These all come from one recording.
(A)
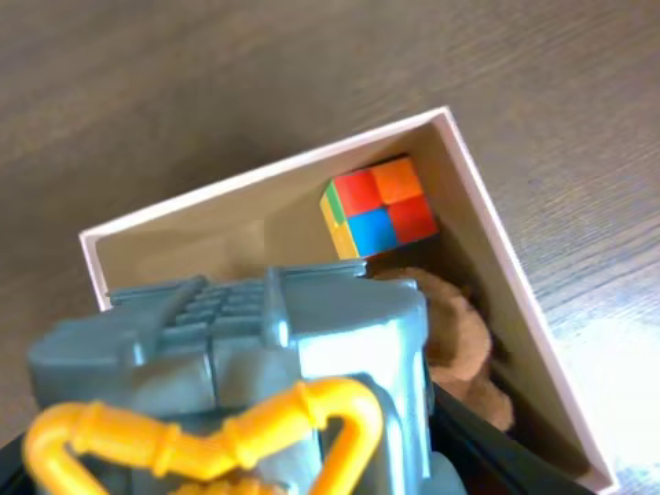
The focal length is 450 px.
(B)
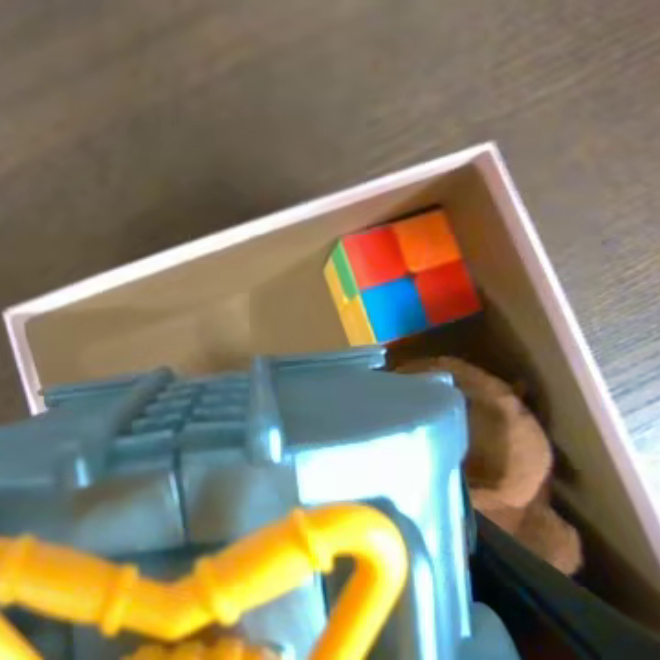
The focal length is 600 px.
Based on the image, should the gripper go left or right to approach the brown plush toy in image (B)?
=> right
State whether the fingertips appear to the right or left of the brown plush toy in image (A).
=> left
